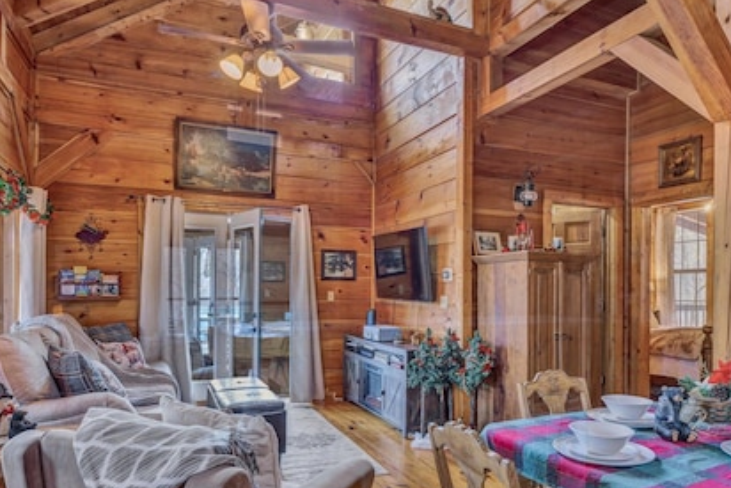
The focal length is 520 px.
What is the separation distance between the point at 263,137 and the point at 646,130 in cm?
410

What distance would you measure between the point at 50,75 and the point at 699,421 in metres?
6.23

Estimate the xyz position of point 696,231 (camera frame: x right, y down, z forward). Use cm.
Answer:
(438, -14, 673)

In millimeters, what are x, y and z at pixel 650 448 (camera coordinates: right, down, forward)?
(972, 698, 1671)

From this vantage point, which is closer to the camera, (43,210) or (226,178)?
(43,210)

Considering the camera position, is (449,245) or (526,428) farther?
(449,245)

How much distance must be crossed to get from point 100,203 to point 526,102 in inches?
172

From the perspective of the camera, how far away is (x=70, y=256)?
5.43m

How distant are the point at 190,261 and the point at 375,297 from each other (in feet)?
7.27

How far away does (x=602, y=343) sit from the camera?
490 cm

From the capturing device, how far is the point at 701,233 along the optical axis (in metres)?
6.68

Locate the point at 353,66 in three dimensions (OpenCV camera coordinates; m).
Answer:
(-0.13, -2.19, 6.73)

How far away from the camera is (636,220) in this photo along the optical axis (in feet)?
16.4

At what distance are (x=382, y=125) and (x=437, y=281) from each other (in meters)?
2.40

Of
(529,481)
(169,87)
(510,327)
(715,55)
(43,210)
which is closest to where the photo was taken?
(529,481)

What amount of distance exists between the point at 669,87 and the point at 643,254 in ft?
7.38

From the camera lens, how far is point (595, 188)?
5.04m

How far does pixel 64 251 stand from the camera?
213 inches

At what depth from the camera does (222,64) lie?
414 cm

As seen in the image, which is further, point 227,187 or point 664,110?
point 227,187

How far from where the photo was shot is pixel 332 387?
6221 mm

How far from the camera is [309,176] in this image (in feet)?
21.0

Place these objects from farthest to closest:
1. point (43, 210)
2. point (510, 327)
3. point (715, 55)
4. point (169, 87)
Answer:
1. point (169, 87)
2. point (43, 210)
3. point (510, 327)
4. point (715, 55)
